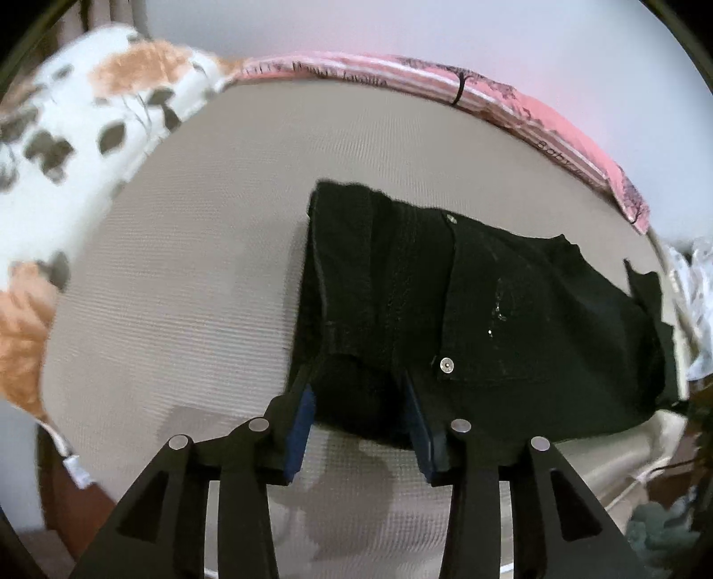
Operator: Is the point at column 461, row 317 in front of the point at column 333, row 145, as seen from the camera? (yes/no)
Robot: Yes
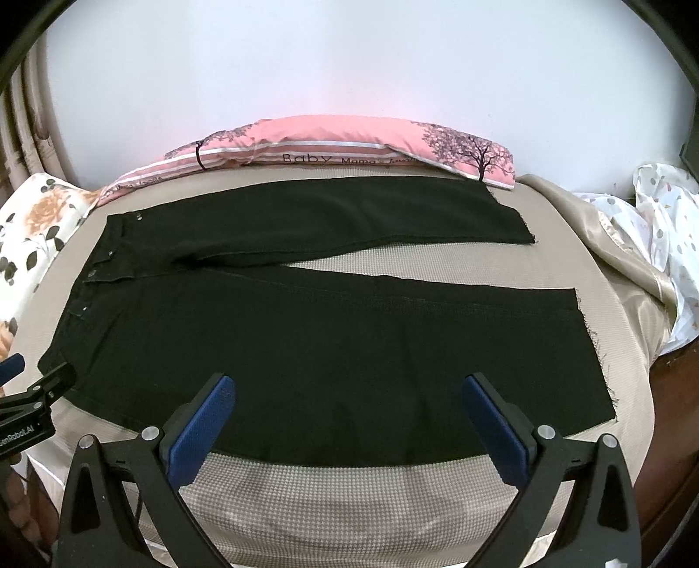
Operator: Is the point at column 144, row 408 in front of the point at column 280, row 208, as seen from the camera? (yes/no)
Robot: Yes
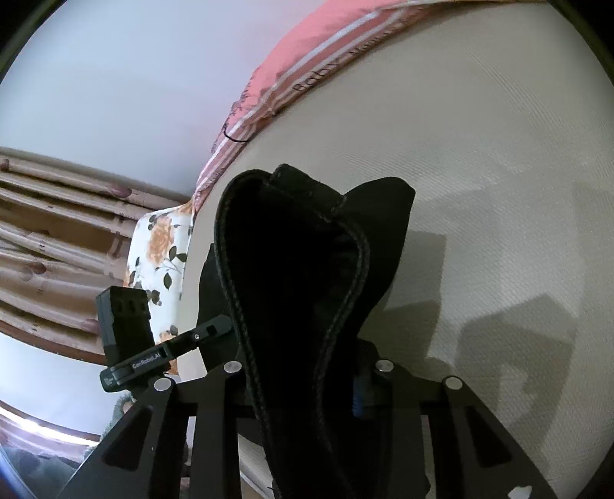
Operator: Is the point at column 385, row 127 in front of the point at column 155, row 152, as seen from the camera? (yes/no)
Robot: Yes
